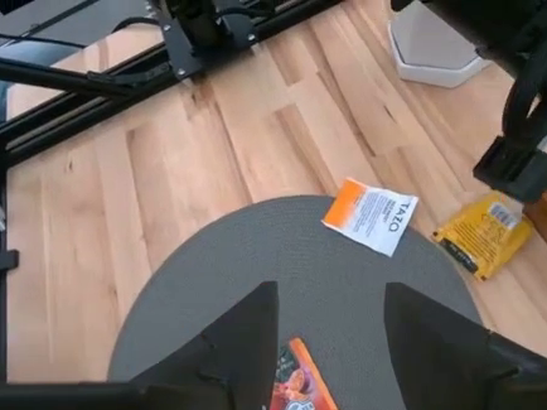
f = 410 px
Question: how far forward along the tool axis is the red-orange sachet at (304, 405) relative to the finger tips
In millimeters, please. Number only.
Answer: 185

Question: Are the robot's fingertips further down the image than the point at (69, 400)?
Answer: no

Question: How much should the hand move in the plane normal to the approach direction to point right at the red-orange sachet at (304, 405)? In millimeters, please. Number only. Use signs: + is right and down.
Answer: -4, 215

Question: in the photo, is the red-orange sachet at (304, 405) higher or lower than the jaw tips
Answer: lower

